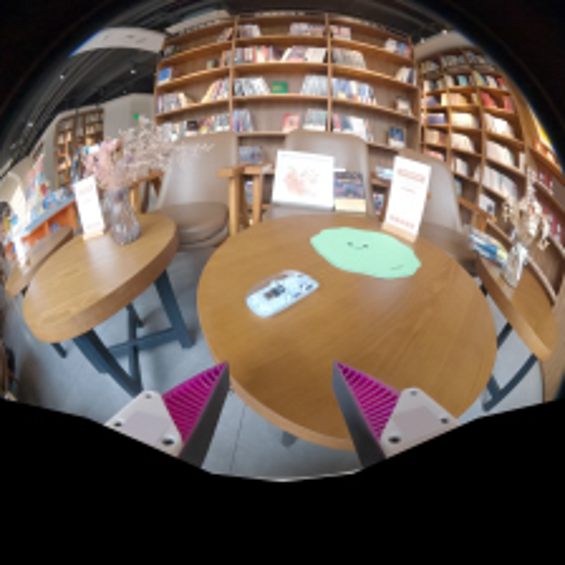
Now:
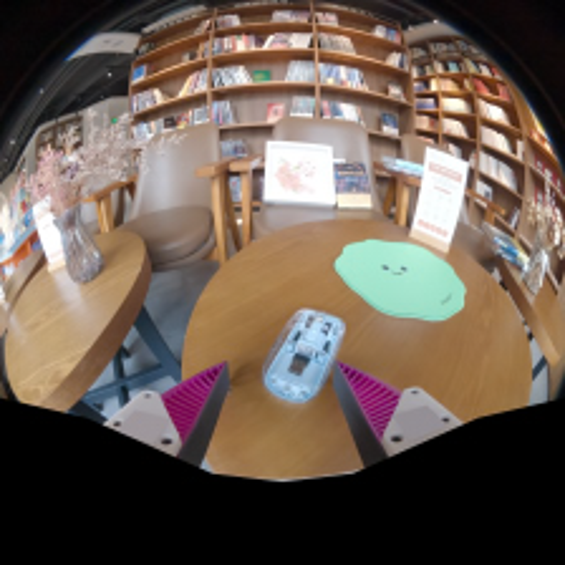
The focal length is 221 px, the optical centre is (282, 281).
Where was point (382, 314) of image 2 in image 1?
[336, 267]
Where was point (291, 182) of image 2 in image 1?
[296, 187]
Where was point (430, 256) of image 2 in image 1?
[393, 241]
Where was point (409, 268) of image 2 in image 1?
[370, 246]
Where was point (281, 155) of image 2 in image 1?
[289, 163]
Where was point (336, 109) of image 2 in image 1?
[346, 122]
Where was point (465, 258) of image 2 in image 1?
[432, 248]
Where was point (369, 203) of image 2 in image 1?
[363, 207]
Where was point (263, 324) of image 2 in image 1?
[254, 265]
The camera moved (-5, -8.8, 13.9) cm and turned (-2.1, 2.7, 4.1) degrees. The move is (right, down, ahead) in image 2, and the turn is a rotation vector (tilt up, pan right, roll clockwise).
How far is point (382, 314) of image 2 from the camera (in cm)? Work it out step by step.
In image 1: (336, 267)
Lens distortion: too large to triangulate
Depth by eye ≈ 26.3 cm
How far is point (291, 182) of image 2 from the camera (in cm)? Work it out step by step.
In image 1: (296, 187)
Lens distortion: too large to triangulate
Depth by eye ≈ 84.9 cm
